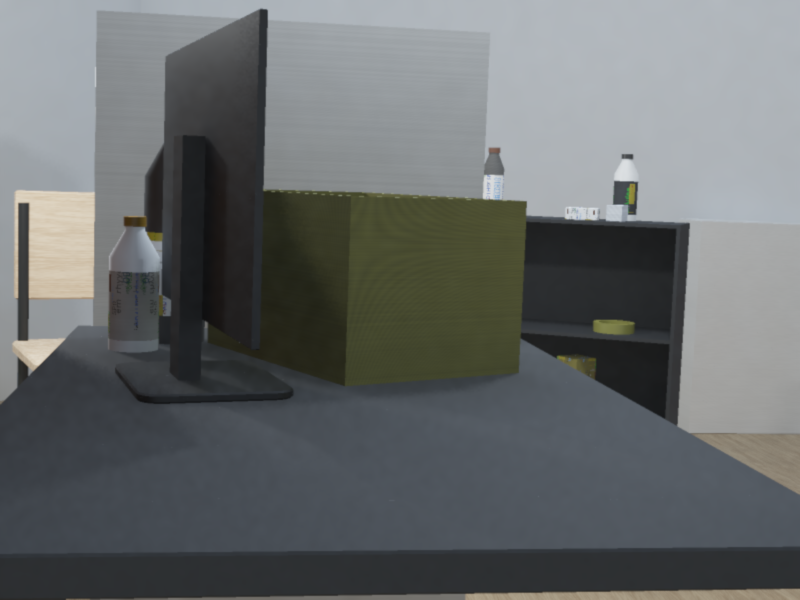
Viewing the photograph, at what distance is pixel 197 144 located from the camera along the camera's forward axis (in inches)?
50.83

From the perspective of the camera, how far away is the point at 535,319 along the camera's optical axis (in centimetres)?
315.1

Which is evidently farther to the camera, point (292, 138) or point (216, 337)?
point (292, 138)

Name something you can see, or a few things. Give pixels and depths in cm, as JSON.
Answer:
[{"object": "bottle", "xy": [133, 290], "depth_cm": 155.9}]

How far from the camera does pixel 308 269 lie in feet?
4.711

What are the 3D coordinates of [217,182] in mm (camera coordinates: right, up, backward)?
(-192, 124, -1243)

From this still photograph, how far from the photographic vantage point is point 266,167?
214.6 centimetres

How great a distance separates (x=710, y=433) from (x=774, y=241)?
0.763 meters

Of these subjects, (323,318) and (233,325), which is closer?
(233,325)

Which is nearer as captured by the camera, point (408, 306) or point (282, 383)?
point (282, 383)

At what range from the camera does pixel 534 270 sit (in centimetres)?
315.0

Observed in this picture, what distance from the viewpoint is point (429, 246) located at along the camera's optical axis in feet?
4.649

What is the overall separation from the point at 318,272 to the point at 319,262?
12 millimetres

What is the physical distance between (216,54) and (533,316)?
2015mm

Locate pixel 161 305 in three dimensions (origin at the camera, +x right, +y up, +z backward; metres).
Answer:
(-0.332, -0.008, -1.648)

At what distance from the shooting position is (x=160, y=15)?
2091 mm

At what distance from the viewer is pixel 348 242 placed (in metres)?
1.357

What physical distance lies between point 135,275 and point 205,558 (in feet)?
2.824
